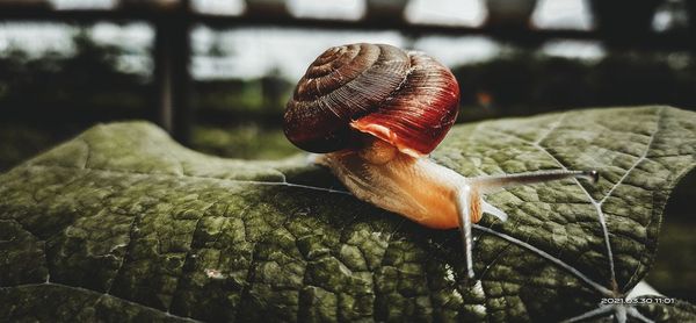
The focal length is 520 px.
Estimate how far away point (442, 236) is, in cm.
4.5
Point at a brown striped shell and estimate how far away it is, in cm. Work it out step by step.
Pixel: (372, 99)
Edges: (287, 106), (458, 94)
Size in pixels = √((458 - 287)² + (106 - 94)²) = 171 px
True size ≈ 1.7 cm
Distance from the camera = focal length × true size / size in pixels = 520 × 1.7 / 171 = 5.2 cm
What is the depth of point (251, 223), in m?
0.047
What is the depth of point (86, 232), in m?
0.048
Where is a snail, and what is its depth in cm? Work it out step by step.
Pixel: (394, 136)
Edges: (306, 71), (506, 217)
Size in pixels = √((506 - 306)² + (217 - 71)²) = 248 px
True size ≈ 2.4 cm
Distance from the camera = focal length × true size / size in pixels = 520 × 2.4 / 248 = 5.0 cm
